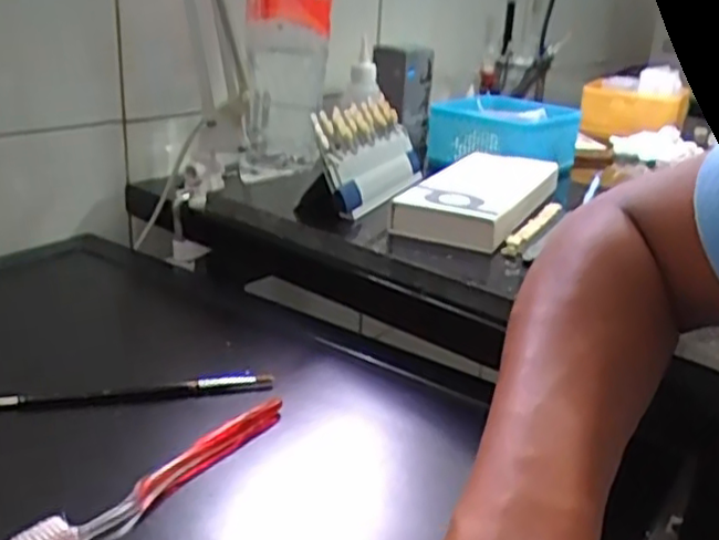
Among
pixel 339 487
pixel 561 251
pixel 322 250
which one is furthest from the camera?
pixel 322 250

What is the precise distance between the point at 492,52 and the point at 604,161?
0.266 metres

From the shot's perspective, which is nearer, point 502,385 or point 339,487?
point 502,385

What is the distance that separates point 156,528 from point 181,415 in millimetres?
123

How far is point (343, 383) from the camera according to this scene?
1.725 ft

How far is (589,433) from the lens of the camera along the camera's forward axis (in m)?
0.331

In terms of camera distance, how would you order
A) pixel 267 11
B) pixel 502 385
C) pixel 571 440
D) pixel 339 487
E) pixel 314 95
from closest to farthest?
pixel 571 440 → pixel 502 385 → pixel 339 487 → pixel 267 11 → pixel 314 95

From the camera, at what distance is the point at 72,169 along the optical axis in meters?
0.727

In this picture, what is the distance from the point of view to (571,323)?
0.371 metres

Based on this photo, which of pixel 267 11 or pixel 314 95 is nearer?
pixel 267 11

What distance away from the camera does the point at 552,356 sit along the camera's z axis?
359mm

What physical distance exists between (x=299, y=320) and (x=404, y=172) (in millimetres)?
202

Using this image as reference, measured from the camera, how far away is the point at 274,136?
767mm

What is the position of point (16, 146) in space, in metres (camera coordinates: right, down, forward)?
(-0.299, -0.107, 0.656)

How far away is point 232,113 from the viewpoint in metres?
0.690

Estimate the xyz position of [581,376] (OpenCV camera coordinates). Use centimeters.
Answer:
(10.2, 4.9, 34.7)

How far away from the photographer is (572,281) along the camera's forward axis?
0.389 m

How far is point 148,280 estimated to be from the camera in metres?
0.699

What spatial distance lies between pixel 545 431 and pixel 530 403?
2.1cm

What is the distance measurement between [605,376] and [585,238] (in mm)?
88

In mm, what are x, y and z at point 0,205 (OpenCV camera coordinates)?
(-337, -61, 708)

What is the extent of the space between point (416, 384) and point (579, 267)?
0.569ft
